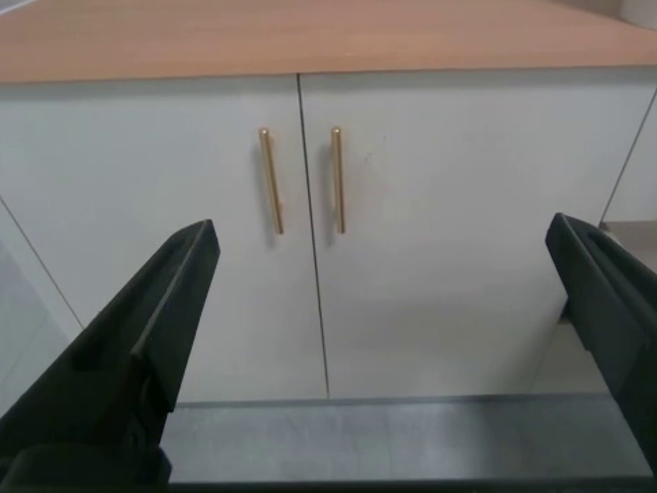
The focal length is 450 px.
Query: between pixel [249, 152] and pixel [483, 433] which is further from camera
Result: pixel [483, 433]
Query: What's the range from the camera to pixel [86, 193]?
Result: 569 millimeters
Query: How far away from the viewer does pixel [8, 306] sit?
Result: 643 millimeters
Query: Does pixel [441, 282] lie farther from the camera than pixel [330, 55]? (Y/N)
Result: Y
Query: Guess how far pixel [530, 65] is from the lens.
Result: 444 millimeters
